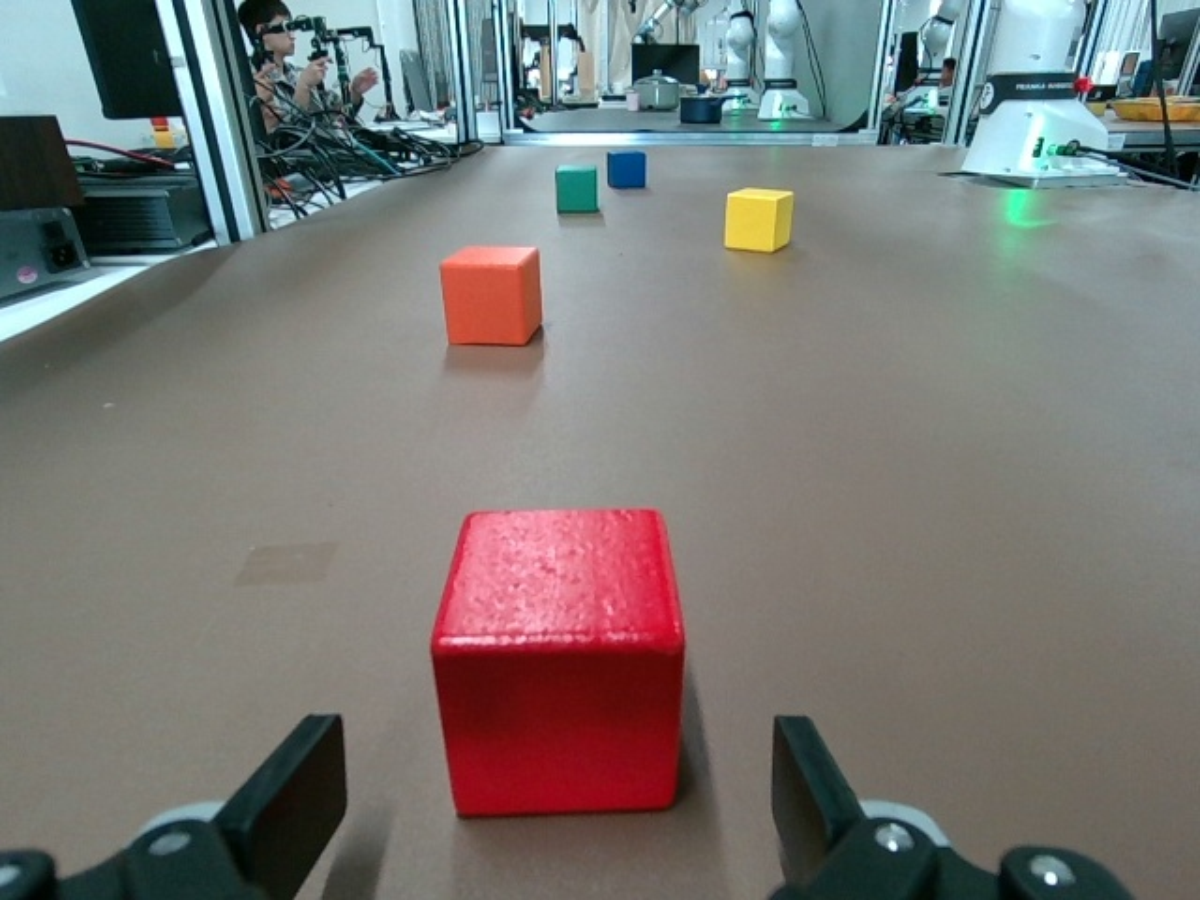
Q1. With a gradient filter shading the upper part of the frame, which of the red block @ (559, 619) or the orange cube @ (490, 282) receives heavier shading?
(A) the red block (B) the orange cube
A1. B

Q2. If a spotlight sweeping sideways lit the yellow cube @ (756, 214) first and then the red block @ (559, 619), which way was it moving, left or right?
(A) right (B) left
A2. B

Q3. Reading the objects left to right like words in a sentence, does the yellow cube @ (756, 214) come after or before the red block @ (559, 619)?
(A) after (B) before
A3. A

